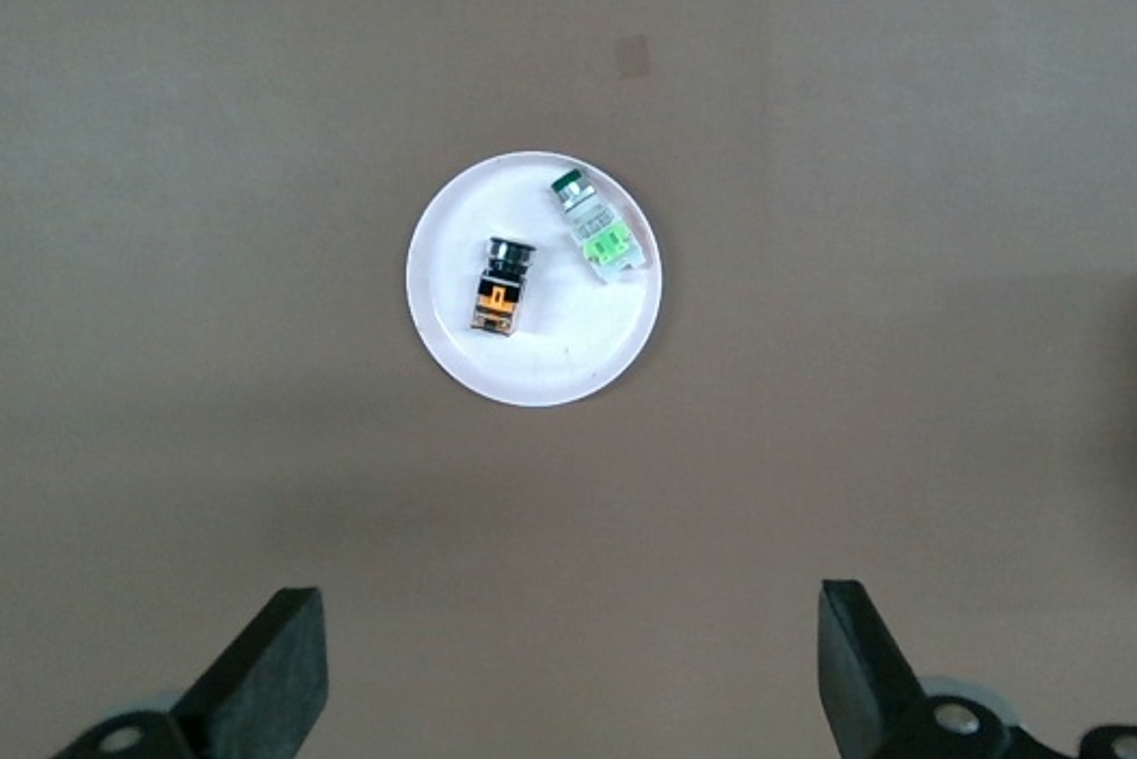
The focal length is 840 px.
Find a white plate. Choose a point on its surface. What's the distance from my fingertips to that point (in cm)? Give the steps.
Where the fingertips would meet: pixel (576, 602), depth ≈ 16.4 cm
White plate: pixel (582, 325), depth ≈ 62.4 cm
Forward = object depth − fingertip depth = 62.4 − 16.4 = 46.0 cm
Right of the fingertips ≈ -2.4 cm
Down from the fingertips ≈ -3.3 cm
Straight-line distance = √(forward² + right² + down²) = √(46.0² + (-2.4)² + (-3.3)²) = 46.2 cm
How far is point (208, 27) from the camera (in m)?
0.607
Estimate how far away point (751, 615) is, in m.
0.643
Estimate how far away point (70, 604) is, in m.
0.645
